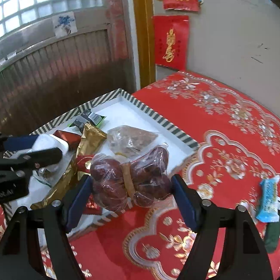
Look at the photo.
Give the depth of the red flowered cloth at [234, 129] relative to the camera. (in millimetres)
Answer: It's about 254mm away.
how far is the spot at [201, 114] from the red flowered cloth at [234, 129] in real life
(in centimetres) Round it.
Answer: Around 9cm.
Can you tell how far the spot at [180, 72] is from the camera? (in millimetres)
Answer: Close to 470mm.
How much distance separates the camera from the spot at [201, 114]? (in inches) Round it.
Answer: That's 11in.
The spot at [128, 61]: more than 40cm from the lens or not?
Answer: yes
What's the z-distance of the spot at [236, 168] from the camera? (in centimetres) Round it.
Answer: 19cm from the camera.
